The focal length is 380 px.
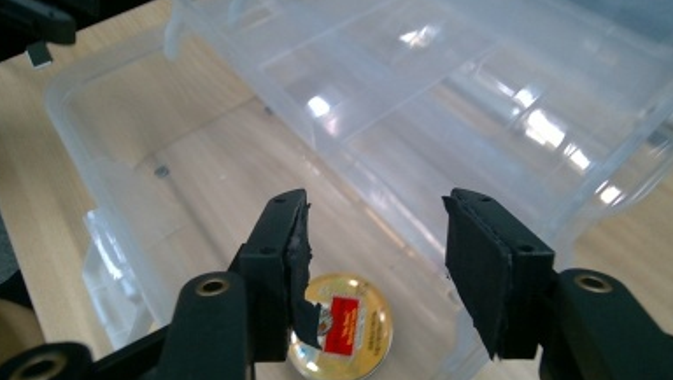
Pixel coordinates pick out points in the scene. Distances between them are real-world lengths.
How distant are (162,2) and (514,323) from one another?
0.583 metres

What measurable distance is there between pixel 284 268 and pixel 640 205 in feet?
1.152

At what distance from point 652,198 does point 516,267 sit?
335 mm

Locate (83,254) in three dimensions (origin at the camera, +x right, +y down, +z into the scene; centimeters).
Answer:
(-20.6, 5.3, 31.3)

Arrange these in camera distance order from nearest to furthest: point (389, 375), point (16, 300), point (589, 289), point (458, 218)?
1. point (589, 289)
2. point (458, 218)
3. point (389, 375)
4. point (16, 300)

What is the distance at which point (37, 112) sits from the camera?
409mm

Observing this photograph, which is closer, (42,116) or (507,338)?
(507,338)

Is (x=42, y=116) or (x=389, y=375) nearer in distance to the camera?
(x=389, y=375)

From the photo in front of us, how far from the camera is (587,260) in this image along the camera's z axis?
0.932ft

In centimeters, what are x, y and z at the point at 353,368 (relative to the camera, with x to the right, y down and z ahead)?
(1.0, 10.7, 22.8)

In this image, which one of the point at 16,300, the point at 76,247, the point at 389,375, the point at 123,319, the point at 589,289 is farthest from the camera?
the point at 16,300

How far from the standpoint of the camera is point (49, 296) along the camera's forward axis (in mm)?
295

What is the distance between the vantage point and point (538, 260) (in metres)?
0.069

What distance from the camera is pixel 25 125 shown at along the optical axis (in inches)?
15.69

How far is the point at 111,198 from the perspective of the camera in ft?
0.762

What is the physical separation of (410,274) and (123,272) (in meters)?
0.188

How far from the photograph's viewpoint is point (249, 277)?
0.073m

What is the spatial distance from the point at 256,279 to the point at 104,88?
11.67 inches

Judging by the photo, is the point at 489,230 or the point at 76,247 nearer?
the point at 489,230

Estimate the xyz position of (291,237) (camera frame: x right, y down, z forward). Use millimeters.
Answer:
(-10, 10, 83)

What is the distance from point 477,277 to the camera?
84 mm

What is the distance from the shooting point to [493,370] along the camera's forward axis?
24.6 cm

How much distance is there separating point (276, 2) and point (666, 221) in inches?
14.47
